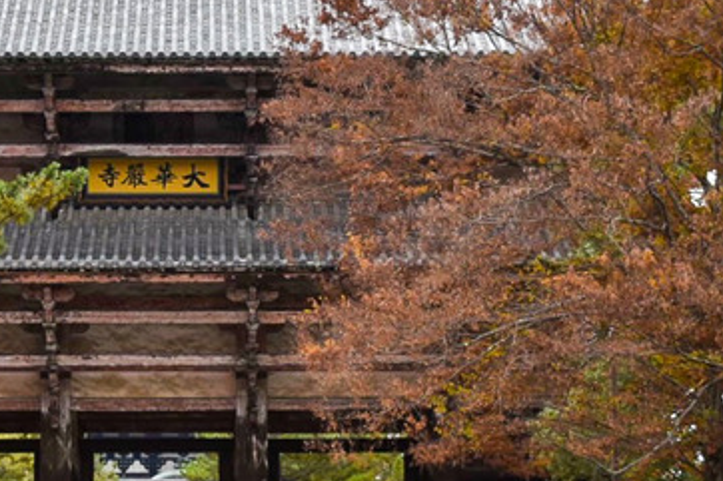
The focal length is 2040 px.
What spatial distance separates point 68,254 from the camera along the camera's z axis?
30.1 m

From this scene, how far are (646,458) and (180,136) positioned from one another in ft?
43.6

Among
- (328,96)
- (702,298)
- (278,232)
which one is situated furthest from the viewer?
(278,232)

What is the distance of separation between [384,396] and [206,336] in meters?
7.94

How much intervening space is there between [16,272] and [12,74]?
371cm

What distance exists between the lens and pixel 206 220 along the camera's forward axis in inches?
1237

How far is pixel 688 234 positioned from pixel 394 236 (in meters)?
3.89

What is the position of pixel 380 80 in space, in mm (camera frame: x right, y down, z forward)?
(211, -1800, 23030)

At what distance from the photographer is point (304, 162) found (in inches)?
987

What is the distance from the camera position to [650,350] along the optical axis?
63.1ft

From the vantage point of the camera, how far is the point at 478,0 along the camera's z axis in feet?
72.0

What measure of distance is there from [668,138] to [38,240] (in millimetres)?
13257

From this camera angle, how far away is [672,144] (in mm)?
19979

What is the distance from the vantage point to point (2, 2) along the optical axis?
3392 cm

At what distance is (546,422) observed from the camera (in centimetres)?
2358

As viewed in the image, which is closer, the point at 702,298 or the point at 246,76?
the point at 702,298

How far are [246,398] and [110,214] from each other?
365 cm

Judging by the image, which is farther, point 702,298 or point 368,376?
point 368,376

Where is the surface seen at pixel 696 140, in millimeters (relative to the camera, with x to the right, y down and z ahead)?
(3399, -1023, 21194)

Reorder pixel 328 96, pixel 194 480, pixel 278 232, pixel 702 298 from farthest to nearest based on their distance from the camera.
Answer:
1. pixel 194 480
2. pixel 278 232
3. pixel 328 96
4. pixel 702 298

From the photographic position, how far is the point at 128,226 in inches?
1229

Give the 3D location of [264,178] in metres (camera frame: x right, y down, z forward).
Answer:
(-1.50, -0.96, 31.69)

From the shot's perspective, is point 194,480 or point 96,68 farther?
point 194,480
